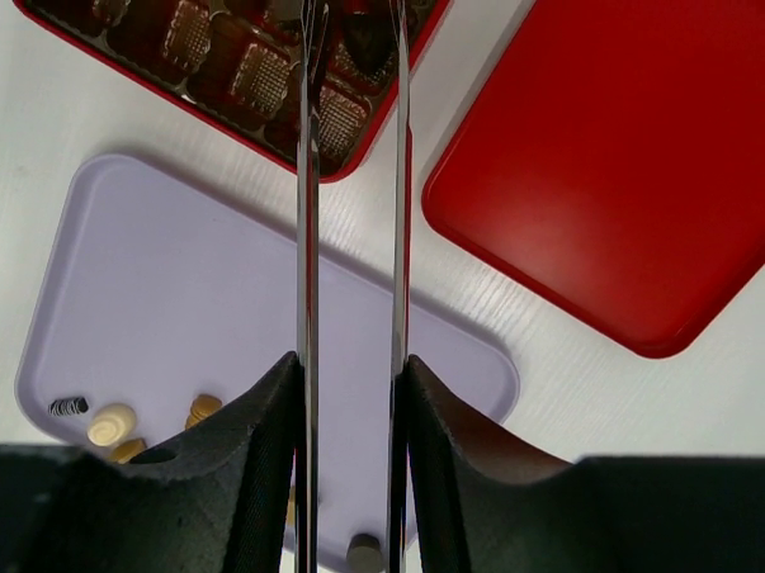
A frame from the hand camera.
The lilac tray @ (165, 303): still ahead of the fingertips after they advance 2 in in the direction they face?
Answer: yes
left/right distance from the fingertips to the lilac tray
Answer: left: 5.0 in
